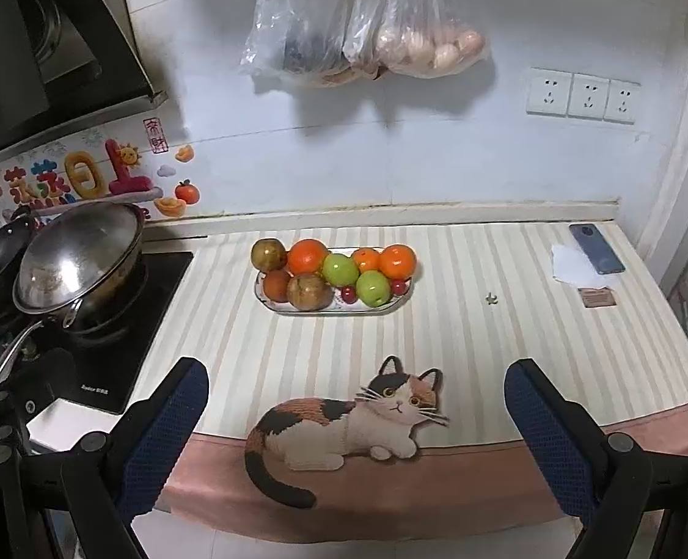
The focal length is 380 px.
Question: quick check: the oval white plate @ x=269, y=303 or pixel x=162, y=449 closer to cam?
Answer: pixel x=162, y=449

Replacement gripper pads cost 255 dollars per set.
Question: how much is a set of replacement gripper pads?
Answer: A set of replacement gripper pads costs 255 dollars.

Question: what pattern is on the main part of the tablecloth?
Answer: vertical stripes

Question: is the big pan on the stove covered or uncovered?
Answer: covered with a lid

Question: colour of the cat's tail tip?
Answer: black

